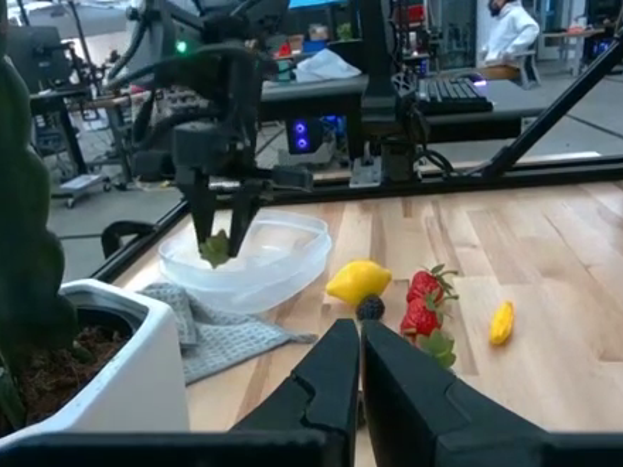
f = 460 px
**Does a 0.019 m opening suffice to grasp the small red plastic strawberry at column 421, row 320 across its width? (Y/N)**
N.

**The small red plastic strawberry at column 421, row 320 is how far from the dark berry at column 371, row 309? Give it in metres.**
0.052 m.

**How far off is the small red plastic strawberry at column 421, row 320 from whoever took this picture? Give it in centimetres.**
37.7 cm.

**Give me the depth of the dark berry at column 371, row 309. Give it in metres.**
0.414 m.

